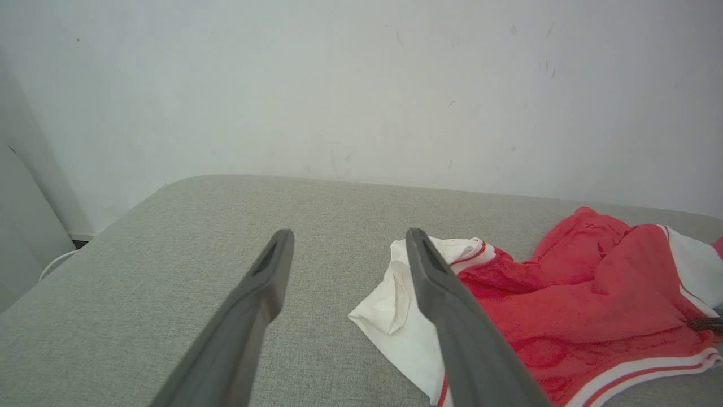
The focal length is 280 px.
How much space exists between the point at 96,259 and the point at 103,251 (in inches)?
0.53

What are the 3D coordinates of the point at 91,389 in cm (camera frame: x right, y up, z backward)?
(-19.7, -14.1, -19.1)

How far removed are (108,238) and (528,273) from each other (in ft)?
1.58

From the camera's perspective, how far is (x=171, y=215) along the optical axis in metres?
0.38

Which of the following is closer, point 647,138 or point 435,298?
point 435,298

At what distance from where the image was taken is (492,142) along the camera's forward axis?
0.60m

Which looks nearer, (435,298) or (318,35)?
(435,298)

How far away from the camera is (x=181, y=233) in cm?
34.3

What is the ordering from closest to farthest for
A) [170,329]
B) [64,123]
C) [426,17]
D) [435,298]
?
[435,298]
[170,329]
[426,17]
[64,123]

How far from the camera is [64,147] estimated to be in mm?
672

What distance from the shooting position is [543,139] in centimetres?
59.0

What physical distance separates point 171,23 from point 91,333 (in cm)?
55.3

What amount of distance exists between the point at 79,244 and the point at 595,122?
1443 mm

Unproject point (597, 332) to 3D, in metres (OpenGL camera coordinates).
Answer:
(0.185, -0.106, -0.211)

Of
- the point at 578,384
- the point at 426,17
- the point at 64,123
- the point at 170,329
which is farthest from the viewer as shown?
the point at 64,123

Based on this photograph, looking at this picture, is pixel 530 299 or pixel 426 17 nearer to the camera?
pixel 530 299

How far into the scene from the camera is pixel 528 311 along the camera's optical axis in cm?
22.6

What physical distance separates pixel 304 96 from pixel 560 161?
0.57 m

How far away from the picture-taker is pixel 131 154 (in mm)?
674

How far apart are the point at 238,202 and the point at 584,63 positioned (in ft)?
2.17

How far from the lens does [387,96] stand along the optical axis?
1.860 feet

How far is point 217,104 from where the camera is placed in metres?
0.60

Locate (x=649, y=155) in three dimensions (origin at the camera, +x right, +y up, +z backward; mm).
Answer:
(641, 92, -590)
